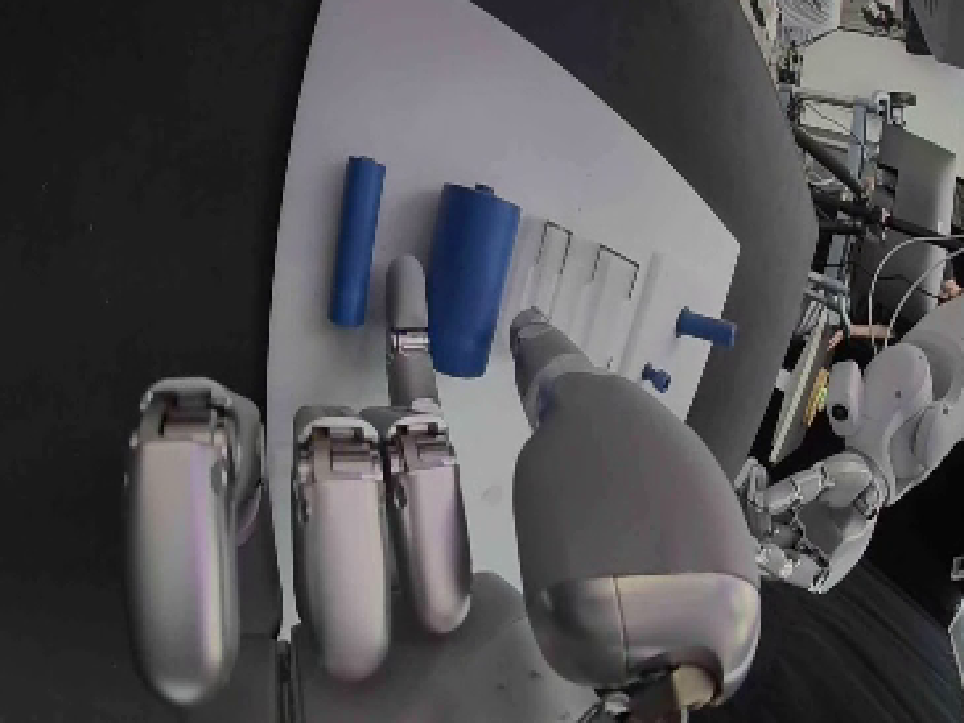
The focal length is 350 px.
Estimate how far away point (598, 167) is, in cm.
17.8
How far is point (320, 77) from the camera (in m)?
0.107
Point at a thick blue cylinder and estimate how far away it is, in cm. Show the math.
Location: (474, 238)
Edge pixels: (428, 273), (503, 288)
Size in pixels = √((503 - 428)² + (288 - 273)²) = 76 px
Physical size ≈ 2.9 cm
Depth = focal length · physical size / size in pixels = 350 · 2.9 / 76 = 13.4 cm
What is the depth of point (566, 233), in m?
0.168
